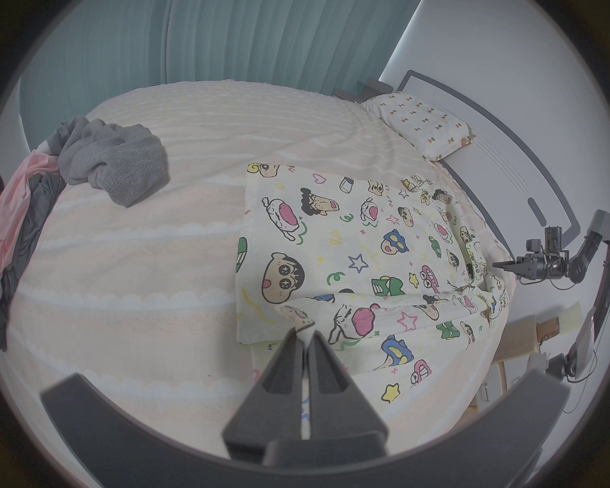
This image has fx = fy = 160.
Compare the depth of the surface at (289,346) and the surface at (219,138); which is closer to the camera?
The surface at (289,346).

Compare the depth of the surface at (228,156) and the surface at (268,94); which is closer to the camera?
The surface at (228,156).

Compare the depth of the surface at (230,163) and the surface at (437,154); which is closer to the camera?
The surface at (230,163).

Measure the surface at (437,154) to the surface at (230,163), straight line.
955 millimetres.

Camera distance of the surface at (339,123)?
497 millimetres.

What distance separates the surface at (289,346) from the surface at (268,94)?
831 millimetres.

